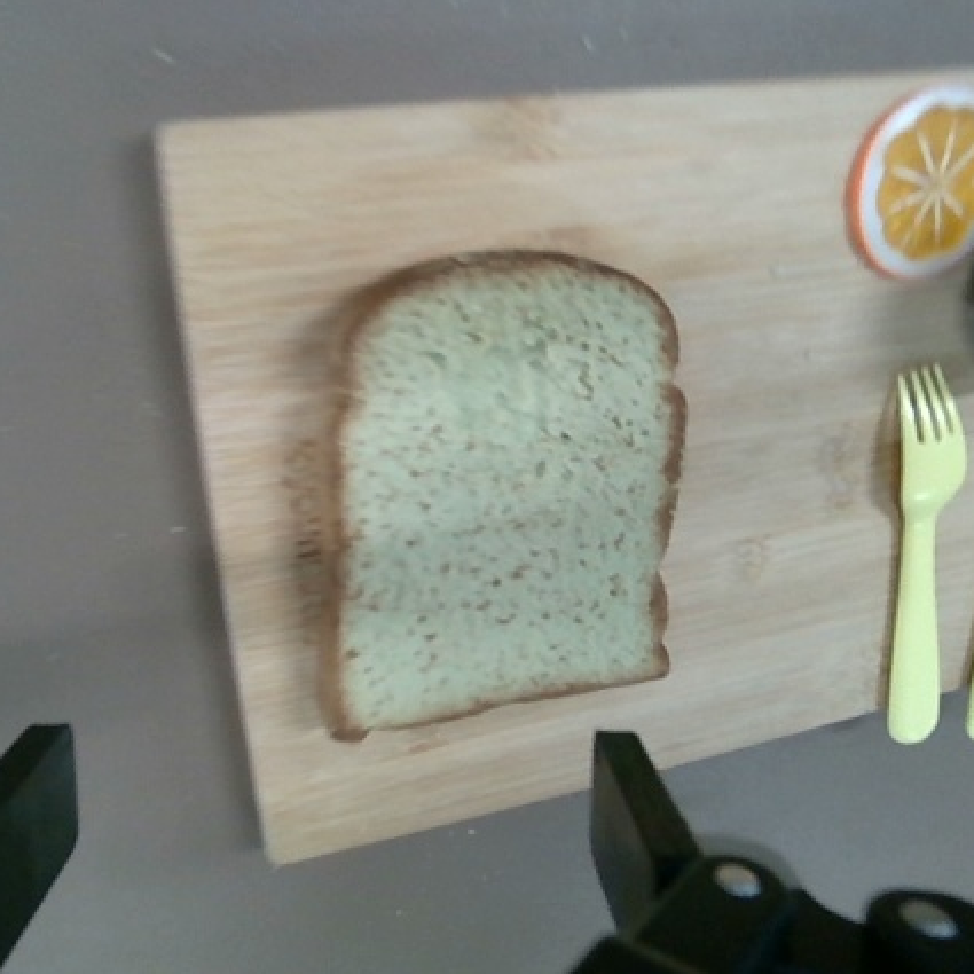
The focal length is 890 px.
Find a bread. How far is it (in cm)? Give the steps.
Pixel: (509, 438)
Edge pixels: (500, 703), (509, 249)
Span in the image = sqrt((509 - 500)^2 + (703 - 249)^2) = 454 px
Real span ≈ 14.1 cm
Distance = focal length * real span / span in the image = 890 * 14.1 / 454 = 27.6 cm
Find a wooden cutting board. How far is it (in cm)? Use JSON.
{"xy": [702, 191], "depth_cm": 26.2}
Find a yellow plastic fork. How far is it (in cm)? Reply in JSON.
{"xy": [931, 427], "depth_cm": 29.8}
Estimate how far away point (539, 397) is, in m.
0.254
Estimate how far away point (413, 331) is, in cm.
23.9
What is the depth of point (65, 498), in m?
0.257
